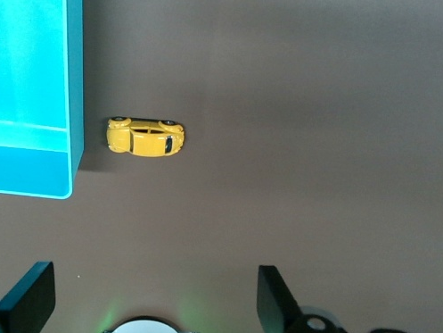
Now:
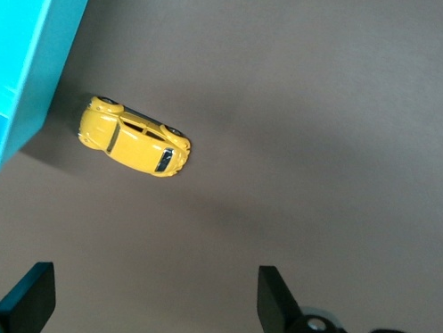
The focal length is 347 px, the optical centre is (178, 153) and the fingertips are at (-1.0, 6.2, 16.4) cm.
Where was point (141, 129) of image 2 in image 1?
[146, 130]
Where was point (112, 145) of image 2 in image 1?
[132, 147]
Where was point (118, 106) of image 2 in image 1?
[126, 120]
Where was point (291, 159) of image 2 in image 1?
[253, 114]
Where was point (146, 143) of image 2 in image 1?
[152, 138]
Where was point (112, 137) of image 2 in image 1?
[130, 142]
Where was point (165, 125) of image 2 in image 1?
[161, 120]
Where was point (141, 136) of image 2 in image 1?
[147, 135]
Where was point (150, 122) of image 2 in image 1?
[150, 123]
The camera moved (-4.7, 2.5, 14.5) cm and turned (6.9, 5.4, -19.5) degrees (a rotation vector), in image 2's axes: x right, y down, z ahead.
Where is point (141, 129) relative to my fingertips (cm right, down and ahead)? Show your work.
In image 1: (146, 130)
Lens distortion: small
With the camera's turn undone = (146, 130) rotated by (-6.9, -5.4, 19.5) degrees = (116, 156)
Shift in y = 156 - 129 = 27 px
Pixels from centre = 156 - 153 = 3 px
Depth = (focal length × move down - pixels from centre × move ahead) / shift = (347 × 2.5 - 3 × 14.5) / 27 = (867.5 - 43.5) / 27 = 824 / 27 = 30.5 cm
Right of the camera = (x - centre x) × depth / focal length = (141 - 178) × 30.5 / 347 = -3.3 cm
Down from the camera = (y - centre y) × depth / focal length = (129 - 153) × 30.5 / 347 = -2.1 cm
Offset = (right, down, depth) - fingertips = (-3.3, -2.1, 30.5) - (-1.0, 6.2, 16.4) = (-2.3, -8.3, 14.1) cm
Between the fingers? no
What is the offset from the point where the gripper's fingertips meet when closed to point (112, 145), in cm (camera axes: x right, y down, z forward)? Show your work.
In image 1: (132, 147)
Lens distortion: small
With the camera's turn undone = (132, 147) rotated by (-6.9, -5.4, 19.5) degrees = (96, 167)
Shift in y = 167 - 145 = 22 px
Pixels from centre = 167 - 153 = 14 px
Depth = (focal length × move down - pixels from centre × move ahead) / shift = (347 × 2.5 - 14 × 14.5) / 22 = (867.5 - 203) / 22 = 664.5 / 22 = 30.2 cm
Right of the camera = (x - centre x) × depth / focal length = (112 - 178) × 30.2 / 347 = -5.7 cm
Down from the camera = (y - centre y) × depth / focal length = (145 - 153) × 30.2 / 347 = -0.7 cm
Offset = (right, down, depth) - fingertips = (-5.7, -0.7, 30.2) - (-1.0, 6.2, 16.4) = (-4.7, -6.9, 13.8) cm
Between the fingers? no
